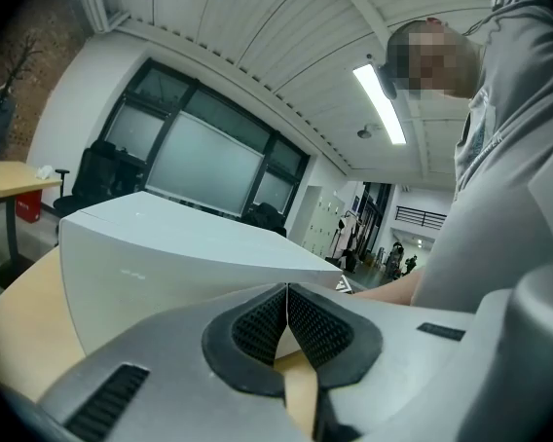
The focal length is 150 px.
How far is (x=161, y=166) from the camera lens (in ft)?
6.288

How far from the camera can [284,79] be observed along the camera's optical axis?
1.642m

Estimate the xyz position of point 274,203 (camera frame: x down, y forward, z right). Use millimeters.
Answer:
(-368, 3155, -54)

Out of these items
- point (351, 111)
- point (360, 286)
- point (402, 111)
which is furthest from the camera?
point (360, 286)

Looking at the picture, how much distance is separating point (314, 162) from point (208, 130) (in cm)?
222.9

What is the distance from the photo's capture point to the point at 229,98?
208.9cm

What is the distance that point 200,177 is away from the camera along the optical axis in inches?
90.60

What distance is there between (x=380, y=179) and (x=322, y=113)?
2.117 m

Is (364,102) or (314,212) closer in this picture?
(364,102)

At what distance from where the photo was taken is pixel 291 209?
3.260 m

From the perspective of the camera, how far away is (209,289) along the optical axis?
156mm

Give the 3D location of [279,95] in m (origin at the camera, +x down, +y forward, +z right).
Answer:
(-2.161, 2.049, 0.027)

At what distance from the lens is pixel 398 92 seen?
106.4cm

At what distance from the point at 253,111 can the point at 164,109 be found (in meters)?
1.537

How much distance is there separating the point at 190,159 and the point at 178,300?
2.627 meters

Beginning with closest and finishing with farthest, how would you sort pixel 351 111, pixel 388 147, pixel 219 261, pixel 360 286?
pixel 219 261
pixel 351 111
pixel 388 147
pixel 360 286

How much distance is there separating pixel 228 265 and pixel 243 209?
2752 mm

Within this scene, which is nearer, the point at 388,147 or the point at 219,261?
the point at 219,261

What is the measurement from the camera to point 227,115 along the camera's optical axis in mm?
2258

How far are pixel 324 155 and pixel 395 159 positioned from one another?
1577 mm

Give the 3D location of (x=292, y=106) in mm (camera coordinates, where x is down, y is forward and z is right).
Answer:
(-2076, 2220, 265)

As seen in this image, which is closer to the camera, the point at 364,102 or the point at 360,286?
the point at 364,102

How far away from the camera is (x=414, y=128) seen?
4.668ft
